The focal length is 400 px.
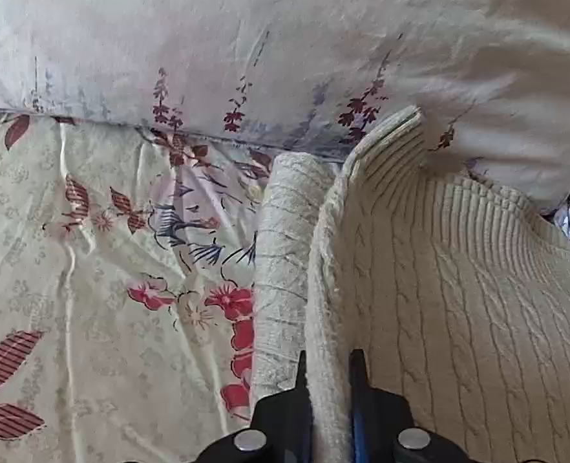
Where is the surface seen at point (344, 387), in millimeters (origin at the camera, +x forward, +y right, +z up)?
(94, 14, -39)

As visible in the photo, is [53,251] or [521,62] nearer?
[53,251]

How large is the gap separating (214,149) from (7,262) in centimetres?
12.7

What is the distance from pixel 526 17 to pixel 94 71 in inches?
8.52

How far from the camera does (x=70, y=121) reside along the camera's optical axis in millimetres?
205

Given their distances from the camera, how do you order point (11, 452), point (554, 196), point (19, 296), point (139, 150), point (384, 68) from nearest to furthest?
1. point (11, 452)
2. point (19, 296)
3. point (384, 68)
4. point (139, 150)
5. point (554, 196)

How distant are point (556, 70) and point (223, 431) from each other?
0.253m

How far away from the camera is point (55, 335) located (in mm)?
126

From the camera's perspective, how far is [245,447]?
73 mm

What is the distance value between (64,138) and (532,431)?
27.3 cm

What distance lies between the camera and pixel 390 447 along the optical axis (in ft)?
0.241

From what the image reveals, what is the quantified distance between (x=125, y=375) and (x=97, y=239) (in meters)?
0.062

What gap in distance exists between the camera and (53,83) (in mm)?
172

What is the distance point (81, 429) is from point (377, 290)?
0.413ft

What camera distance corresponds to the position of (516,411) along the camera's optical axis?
5.36 inches

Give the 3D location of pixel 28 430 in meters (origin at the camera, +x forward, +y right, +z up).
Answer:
(0.103, -0.090, -0.064)

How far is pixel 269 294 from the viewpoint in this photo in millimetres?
135

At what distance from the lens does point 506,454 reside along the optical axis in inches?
4.74

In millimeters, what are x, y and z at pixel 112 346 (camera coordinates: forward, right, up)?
(130, -63, -40)

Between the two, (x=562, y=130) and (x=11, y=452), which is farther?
(x=562, y=130)

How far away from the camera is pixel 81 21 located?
0.149 metres

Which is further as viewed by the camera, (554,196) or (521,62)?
(554,196)

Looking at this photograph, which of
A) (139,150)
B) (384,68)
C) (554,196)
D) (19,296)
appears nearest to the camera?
(19,296)
